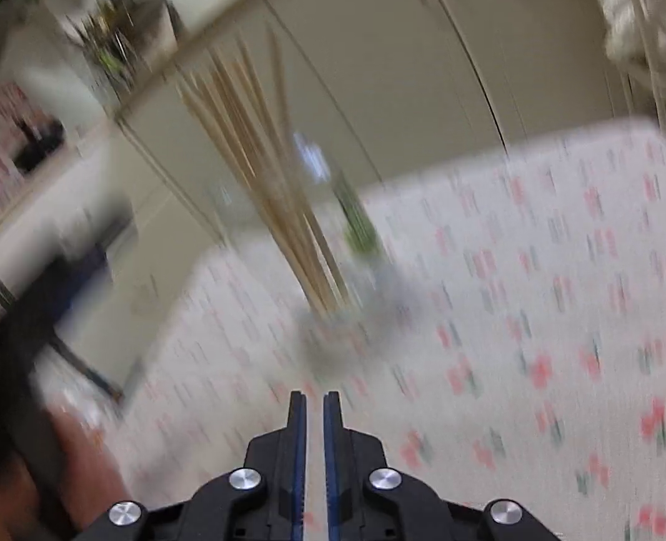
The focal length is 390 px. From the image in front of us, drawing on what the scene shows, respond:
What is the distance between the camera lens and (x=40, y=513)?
0.102 metres

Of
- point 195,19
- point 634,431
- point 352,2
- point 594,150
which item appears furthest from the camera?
point 195,19

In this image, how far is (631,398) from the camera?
12.1cm

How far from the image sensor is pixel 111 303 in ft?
3.611

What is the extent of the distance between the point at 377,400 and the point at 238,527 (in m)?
0.143

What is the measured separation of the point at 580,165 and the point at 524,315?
146 millimetres

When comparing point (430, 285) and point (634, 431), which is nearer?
point (634, 431)

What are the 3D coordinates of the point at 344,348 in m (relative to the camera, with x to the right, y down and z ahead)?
(0.007, 0.050, 0.240)

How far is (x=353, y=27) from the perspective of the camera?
2.589 ft

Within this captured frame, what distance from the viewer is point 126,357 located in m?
1.111

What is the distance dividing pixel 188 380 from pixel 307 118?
0.895 m

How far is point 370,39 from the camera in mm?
801

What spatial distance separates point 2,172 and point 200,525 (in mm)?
1876

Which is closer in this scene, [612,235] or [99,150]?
[612,235]

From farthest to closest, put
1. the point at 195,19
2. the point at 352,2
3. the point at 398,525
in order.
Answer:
the point at 195,19 → the point at 352,2 → the point at 398,525

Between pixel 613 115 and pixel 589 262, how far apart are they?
0.820 meters

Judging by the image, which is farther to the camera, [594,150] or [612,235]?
[594,150]

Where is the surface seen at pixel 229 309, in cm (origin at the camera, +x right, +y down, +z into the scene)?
(-9.7, 3.6, 35.1)

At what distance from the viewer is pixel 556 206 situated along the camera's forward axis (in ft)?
0.746

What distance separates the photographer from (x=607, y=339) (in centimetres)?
14.8

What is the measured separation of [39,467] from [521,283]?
26.2 centimetres

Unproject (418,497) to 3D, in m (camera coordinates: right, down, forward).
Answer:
(0.018, 0.046, 0.068)

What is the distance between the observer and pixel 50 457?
119mm
